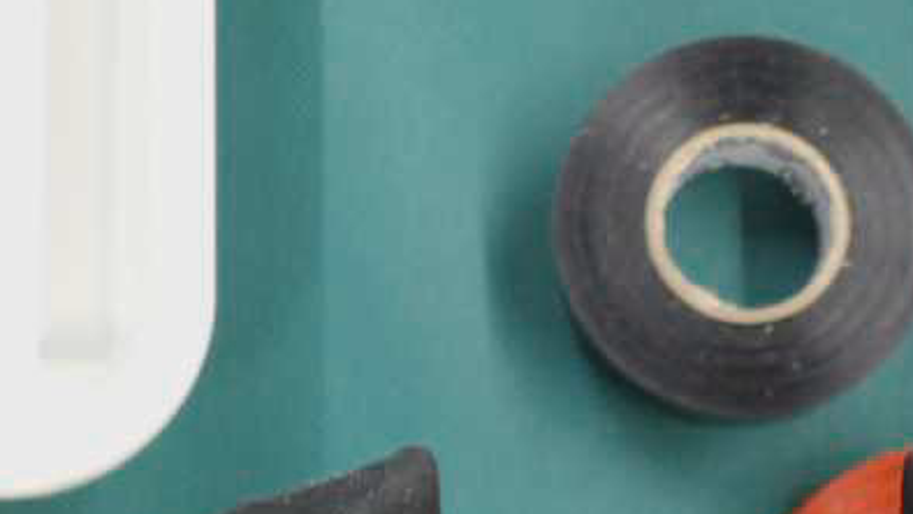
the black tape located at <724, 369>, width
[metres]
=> around 0.068 metres
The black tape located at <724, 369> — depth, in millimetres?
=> around 261 millimetres
